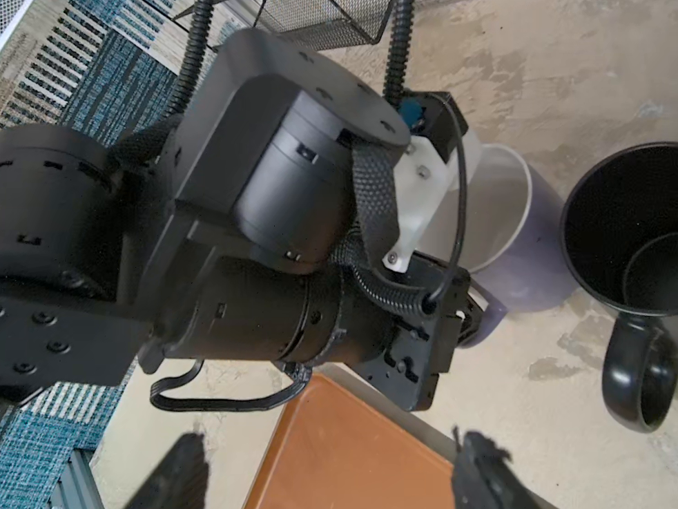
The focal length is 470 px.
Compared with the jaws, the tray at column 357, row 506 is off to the right.
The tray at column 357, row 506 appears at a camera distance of thirty-six centimetres.
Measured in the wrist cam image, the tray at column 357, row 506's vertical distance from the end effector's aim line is twenty-seven centimetres down.
